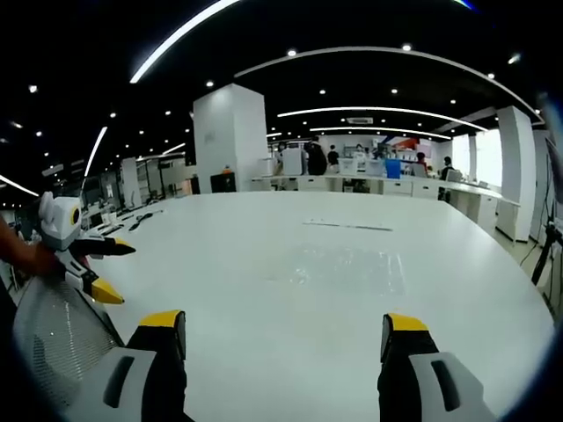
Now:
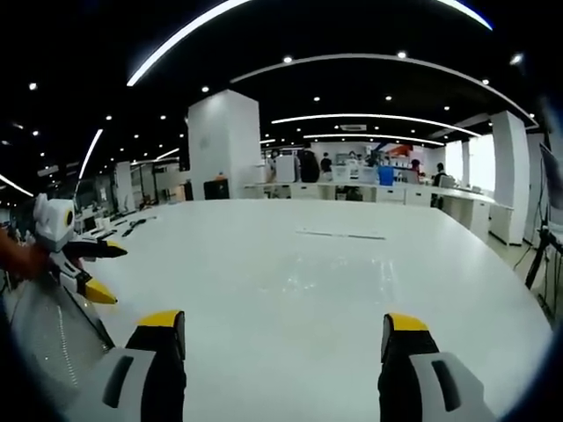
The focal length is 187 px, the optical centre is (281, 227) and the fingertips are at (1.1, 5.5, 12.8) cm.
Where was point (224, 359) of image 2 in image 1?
[228, 353]
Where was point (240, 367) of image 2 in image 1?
[243, 362]
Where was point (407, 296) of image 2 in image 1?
[414, 289]
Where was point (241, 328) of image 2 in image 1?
[245, 321]
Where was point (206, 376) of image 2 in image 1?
[208, 372]
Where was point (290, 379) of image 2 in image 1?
[294, 373]
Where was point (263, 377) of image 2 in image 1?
[266, 372]
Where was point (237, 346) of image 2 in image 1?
[241, 340]
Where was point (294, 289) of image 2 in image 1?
[300, 281]
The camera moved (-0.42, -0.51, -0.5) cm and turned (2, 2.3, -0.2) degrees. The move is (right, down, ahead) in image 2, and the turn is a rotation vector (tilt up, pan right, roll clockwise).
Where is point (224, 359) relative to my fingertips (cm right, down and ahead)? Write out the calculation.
Match in image 1: (228, 353)
Lens distortion: too large to triangulate
Depth ≈ 18.2 cm
Right of the camera ≈ -7.1 cm
Down from the camera ≈ 16.4 cm
From the fingertips = (right, down, depth) - fingertips = (-7.1, 16.4, 18.2) - (1.1, 5.5, 12.8) = (-8.2, 10.9, 5.4) cm
Between the fingers? no
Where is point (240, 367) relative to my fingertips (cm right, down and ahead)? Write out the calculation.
Match in image 1: (243, 362)
Lens distortion: too large to triangulate
Depth ≈ 17.1 cm
Right of the camera ≈ -4.9 cm
Down from the camera ≈ 16.6 cm
From the fingertips = (right, down, depth) - fingertips = (-4.9, 16.6, 17.1) - (1.1, 5.5, 12.8) = (-6.0, 11.1, 4.3) cm
Between the fingers? no
